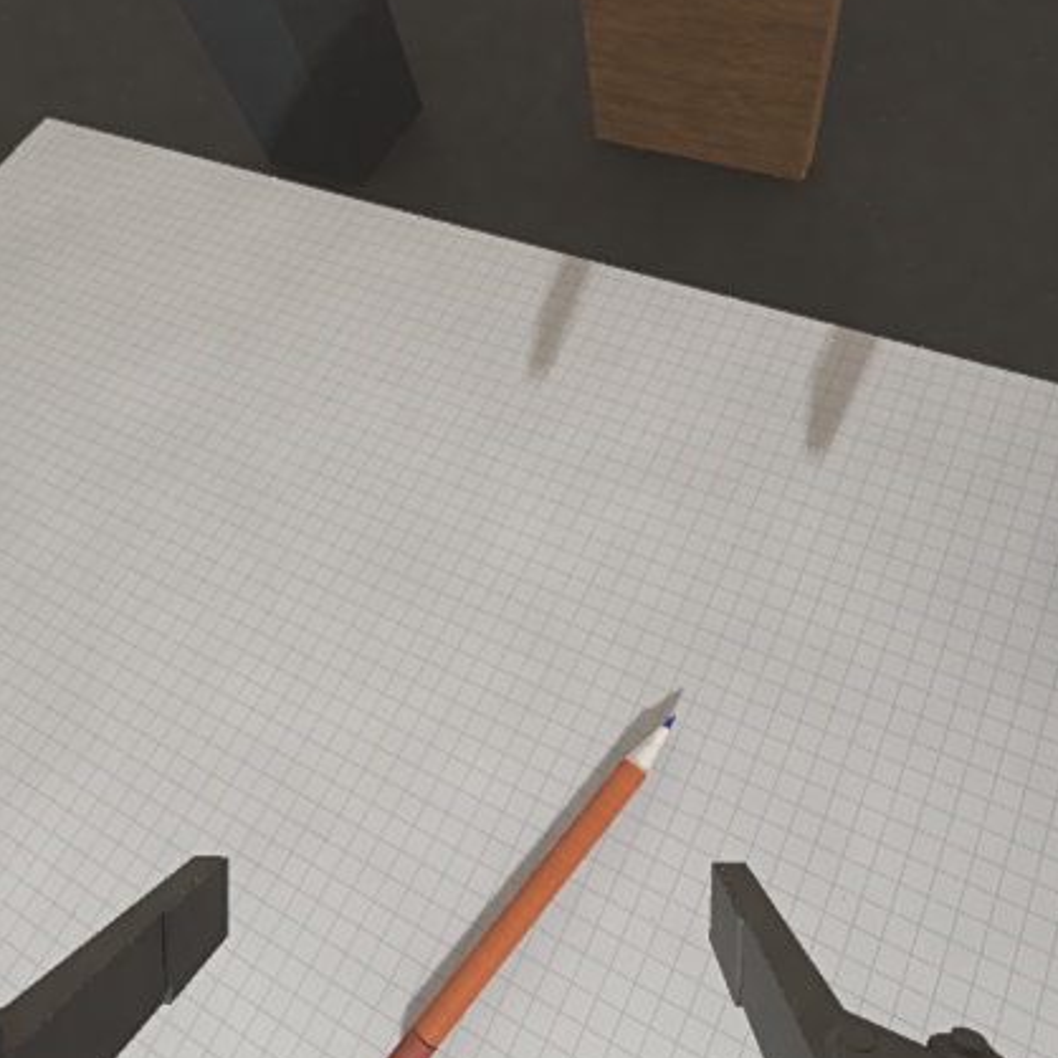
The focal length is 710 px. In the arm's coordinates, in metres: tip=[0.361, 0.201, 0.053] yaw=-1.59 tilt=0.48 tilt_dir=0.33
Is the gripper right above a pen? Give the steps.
Pen: at (522, 912)
Where the gripper would land: (542, 890)
Gap right in the picture ≈ -0.006 m
Gap up in the picture ≈ -0.007 m
Picture right, in the arm's axes = (cos(yaw), sin(yaw)) = (cos(-1.59), sin(-1.59)) = (-0.019, -1.000)
Picture up, in the arm's axes = (-sin(yaw), cos(yaw)) = (1.000, -0.019)
Move = gap right × picture right + gap up × picture up = -0.006 × (-0.019, -1.000) + (-0.007) × (1.000, -0.019) = (-0.007, 0.006) m
New position = tip + move = (0.361, 0.201) + (-0.007, 0.006) = (0.354, 0.207) m
Distance to move = √((-0.007)² + 0.006²) = 0.009 m
Lined up (within 0.02 m)? 0.009 < 0.02, so yes
